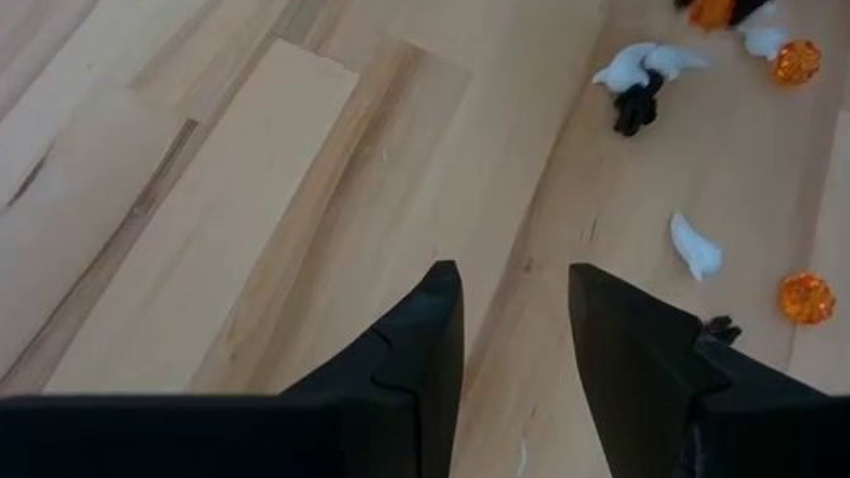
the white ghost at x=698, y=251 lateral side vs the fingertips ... Right
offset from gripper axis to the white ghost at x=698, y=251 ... 0.088 meters right and 0.048 meters down
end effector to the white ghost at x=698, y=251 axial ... 0.120 meters
